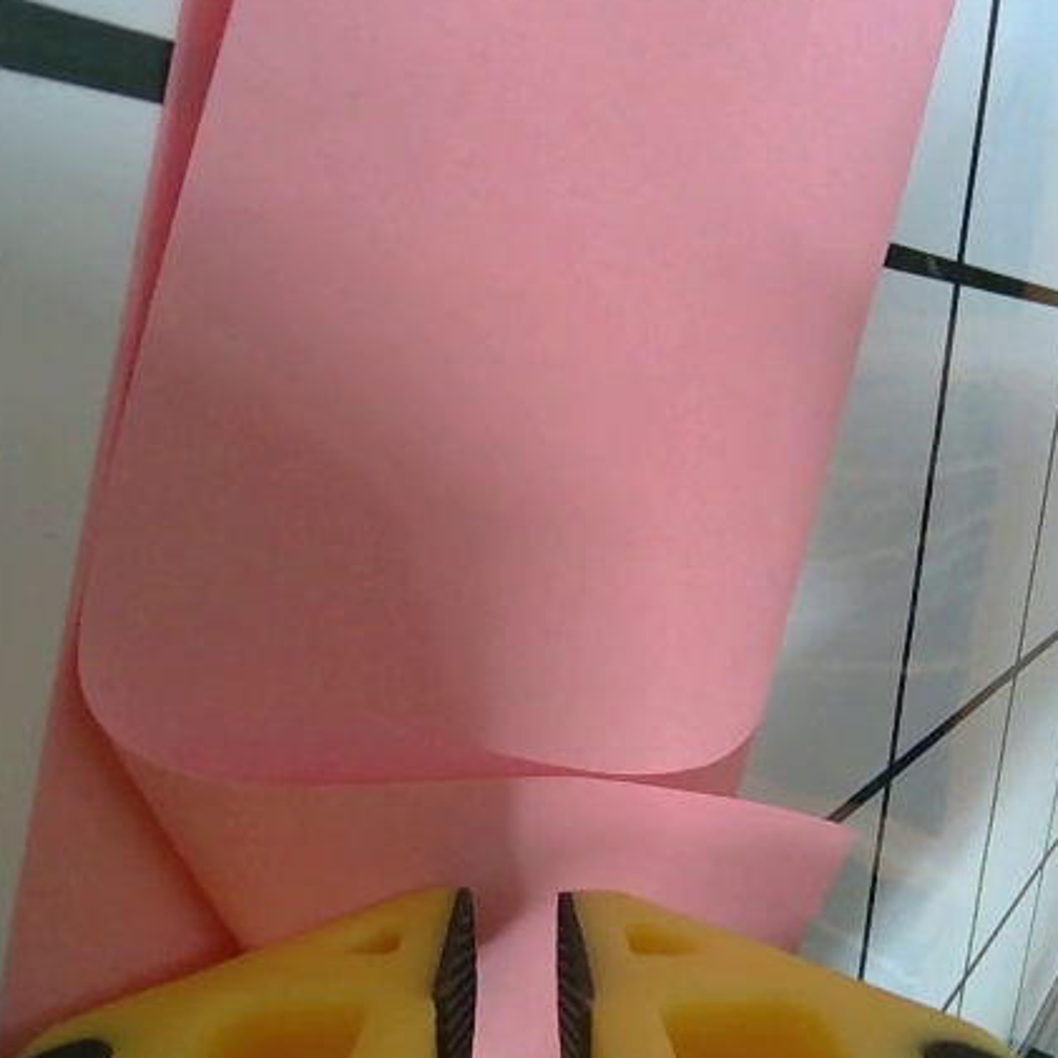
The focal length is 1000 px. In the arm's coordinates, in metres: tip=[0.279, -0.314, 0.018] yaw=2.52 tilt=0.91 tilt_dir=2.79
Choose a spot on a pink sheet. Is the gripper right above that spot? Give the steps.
Pink sheet: pixel (458, 496)
Going straight down, the gripper lands at: (470, 911)
Gap right in the image ~ 0.002 m
Gap up in the image ~ 0.041 m
Image right, in the arm's axes = (cos(yaw), sin(yaw)) = (cos(2.52), sin(2.52)) = (-0.813, 0.582)
Image up, in the arm's axes = (-sin(yaw), cos(yaw)) = (-0.582, -0.813)
Move = gap right * image right + gap up * image up = 0.002 * (-0.813, 0.582) + 0.041 * (-0.582, -0.813) = (-0.025, -0.032) m
Goal = tip + move = (0.279, -0.314) + (-0.025, -0.032) = (0.254, -0.346) m
Distance to move = sqrt((-0.025)**2 + (-0.032)**2) = 0.041 m
Lined up (within 0.02 m)? 0.041 >= 0.02, so no
